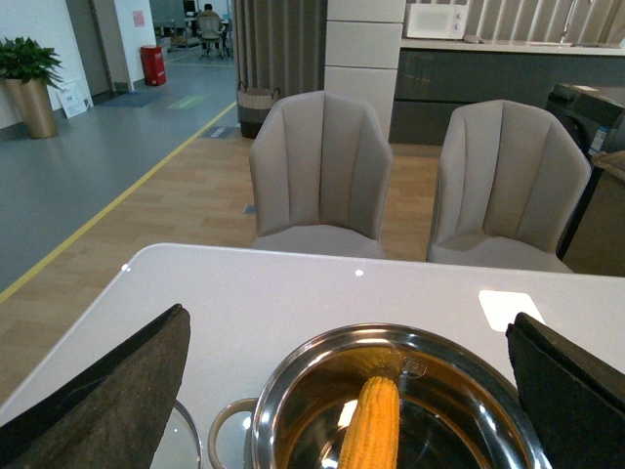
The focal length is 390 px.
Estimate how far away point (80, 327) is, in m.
0.597
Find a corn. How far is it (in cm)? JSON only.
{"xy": [371, 425], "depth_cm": 33.2}
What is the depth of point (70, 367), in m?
0.531
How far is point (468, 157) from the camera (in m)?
1.281
